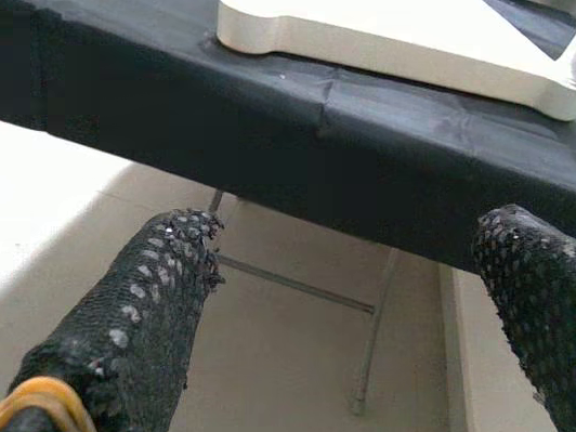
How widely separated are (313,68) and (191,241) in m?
0.313

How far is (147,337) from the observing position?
6.6 centimetres

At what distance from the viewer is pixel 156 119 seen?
0.366 metres

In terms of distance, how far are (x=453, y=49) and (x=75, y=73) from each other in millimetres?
328

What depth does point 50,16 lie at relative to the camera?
35.3 centimetres

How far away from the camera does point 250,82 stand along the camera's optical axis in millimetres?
333

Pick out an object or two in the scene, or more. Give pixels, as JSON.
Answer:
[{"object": "white tabletop", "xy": [394, 17]}]

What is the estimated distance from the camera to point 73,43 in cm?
35.3

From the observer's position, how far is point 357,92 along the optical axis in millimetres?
352

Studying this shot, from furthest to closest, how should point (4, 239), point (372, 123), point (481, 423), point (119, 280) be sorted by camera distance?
point (4, 239)
point (481, 423)
point (372, 123)
point (119, 280)

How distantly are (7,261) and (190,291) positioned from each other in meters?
1.148

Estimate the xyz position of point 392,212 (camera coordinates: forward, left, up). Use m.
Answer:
(0.345, -0.083, 0.002)

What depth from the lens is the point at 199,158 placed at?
1.223ft

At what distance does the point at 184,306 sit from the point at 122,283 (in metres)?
0.015

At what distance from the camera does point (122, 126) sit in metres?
0.380

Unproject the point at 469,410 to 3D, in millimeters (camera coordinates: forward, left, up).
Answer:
(876, -361, -386)

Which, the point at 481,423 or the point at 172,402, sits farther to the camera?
the point at 481,423

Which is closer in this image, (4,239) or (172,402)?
(172,402)
